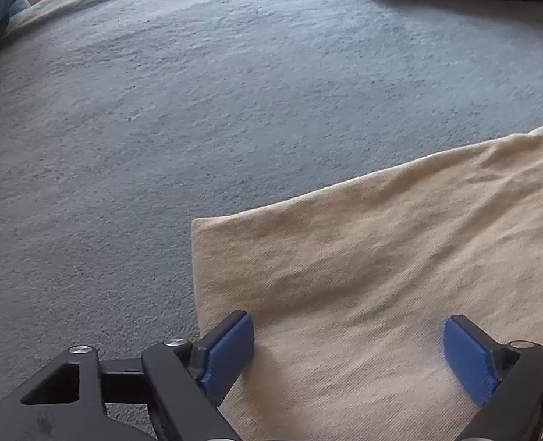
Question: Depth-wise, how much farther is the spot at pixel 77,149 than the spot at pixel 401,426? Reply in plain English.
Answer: Depth difference is 7.1 inches.

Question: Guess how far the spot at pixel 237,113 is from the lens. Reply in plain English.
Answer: Approximately 12.3 inches.

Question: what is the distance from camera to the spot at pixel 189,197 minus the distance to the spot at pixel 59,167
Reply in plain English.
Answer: Roughly -1.6 inches.

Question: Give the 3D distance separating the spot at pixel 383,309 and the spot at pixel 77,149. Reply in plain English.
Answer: About 10.5 inches, straight-line.

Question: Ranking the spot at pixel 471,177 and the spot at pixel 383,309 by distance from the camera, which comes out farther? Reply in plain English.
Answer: The spot at pixel 471,177 is further.

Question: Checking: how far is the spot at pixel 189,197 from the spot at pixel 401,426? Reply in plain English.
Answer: I'd say 7.1 inches.

